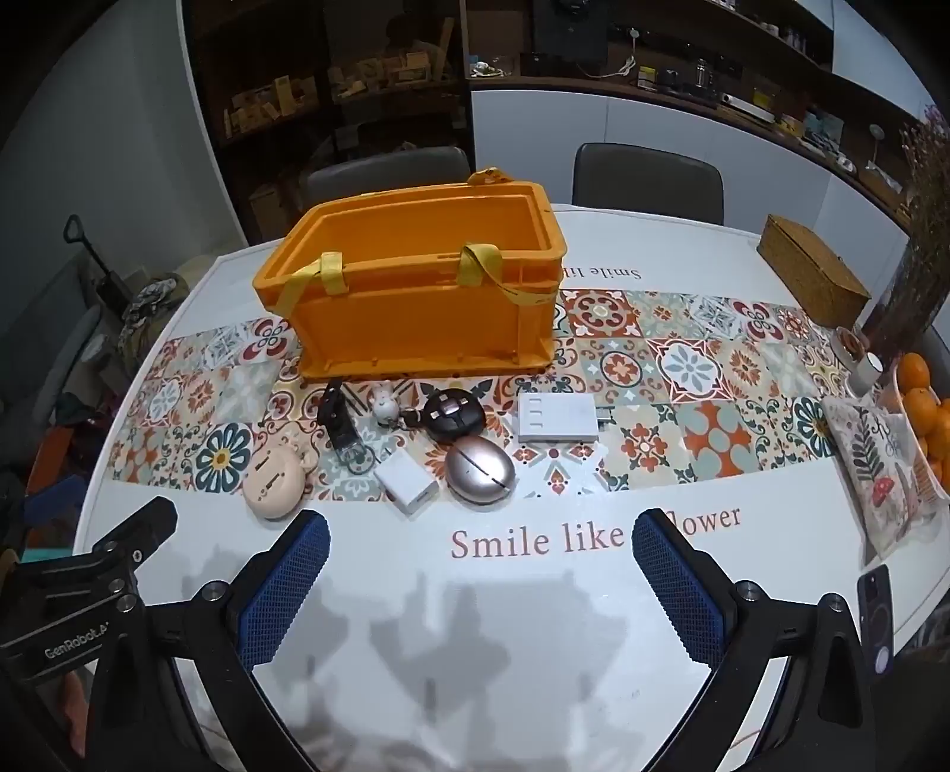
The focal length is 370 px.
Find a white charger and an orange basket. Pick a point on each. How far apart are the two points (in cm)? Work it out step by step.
White charger: pixel (410, 483), depth: about 29.8 cm
Orange basket: pixel (437, 279), depth: about 29.5 cm
Offset in the image plane: about 17.3 cm
Depth offset = 29.8 - 29.5 = 0.3 cm
Total distance = sqrt(offset in the image plane^2 + depth offset^2) = sqrt(17.3^2 + 0.3^2) = 17.3 cm
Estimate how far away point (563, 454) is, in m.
0.332
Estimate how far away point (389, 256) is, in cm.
45.0
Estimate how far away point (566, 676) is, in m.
0.220
